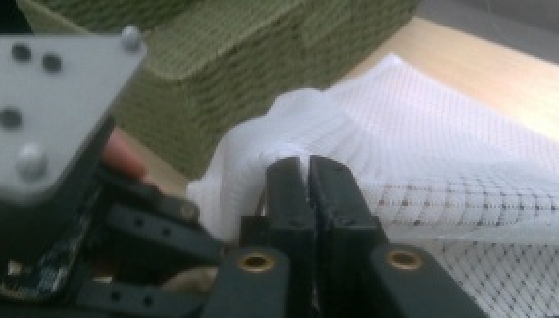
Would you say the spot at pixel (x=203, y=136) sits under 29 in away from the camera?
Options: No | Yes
Yes
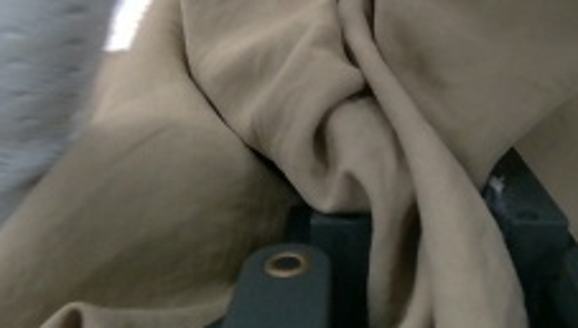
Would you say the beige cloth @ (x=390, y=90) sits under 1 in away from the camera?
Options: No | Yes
No
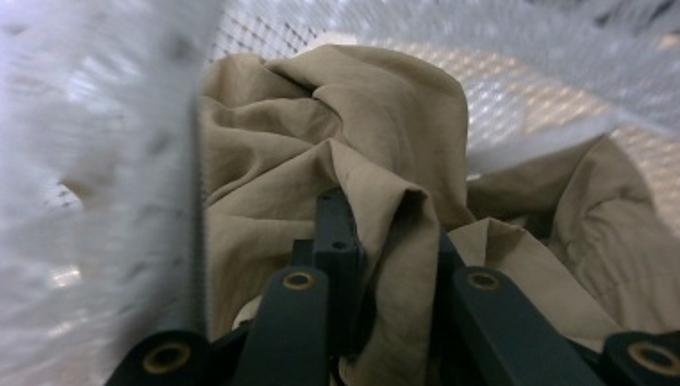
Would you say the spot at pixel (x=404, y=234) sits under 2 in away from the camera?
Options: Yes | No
No
